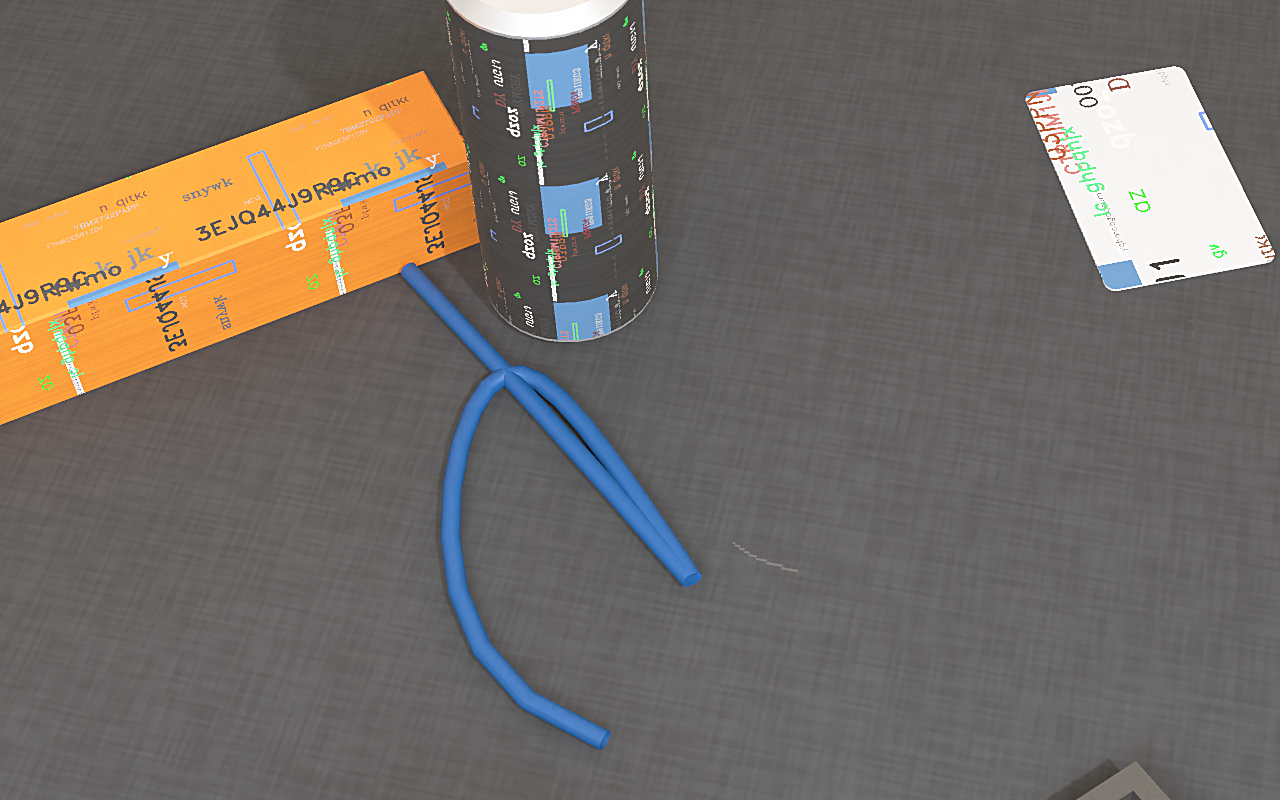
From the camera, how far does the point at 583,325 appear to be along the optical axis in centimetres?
66.3

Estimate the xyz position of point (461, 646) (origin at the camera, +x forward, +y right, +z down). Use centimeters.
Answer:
(61.2, -4.9, 6.8)

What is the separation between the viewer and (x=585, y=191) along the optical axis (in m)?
0.617

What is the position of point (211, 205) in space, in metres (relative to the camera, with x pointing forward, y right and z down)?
(0.661, -0.127, -0.058)

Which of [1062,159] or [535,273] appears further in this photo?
[1062,159]

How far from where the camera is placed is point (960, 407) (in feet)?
2.143

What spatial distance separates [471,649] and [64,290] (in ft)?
0.526

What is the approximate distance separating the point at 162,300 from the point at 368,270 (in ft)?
0.214

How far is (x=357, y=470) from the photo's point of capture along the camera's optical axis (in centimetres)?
64.9

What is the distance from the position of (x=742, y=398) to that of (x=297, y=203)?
0.144 m

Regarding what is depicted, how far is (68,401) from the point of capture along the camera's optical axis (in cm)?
66.8

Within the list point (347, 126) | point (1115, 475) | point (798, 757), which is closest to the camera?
point (798, 757)

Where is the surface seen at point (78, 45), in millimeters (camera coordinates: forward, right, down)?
(760, -192, -121)

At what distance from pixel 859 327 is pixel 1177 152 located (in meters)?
0.125

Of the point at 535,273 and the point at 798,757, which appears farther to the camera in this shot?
the point at 535,273

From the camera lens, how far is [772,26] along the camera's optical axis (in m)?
0.752

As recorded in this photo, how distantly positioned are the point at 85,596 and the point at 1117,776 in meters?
0.287

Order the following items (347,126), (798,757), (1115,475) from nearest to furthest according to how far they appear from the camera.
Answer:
(798,757)
(1115,475)
(347,126)

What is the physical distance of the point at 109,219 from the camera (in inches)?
25.96

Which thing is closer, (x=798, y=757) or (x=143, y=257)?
(x=798, y=757)

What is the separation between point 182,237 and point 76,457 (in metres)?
0.072

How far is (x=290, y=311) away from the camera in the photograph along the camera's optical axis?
0.683 meters

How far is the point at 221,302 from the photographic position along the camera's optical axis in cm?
66.6
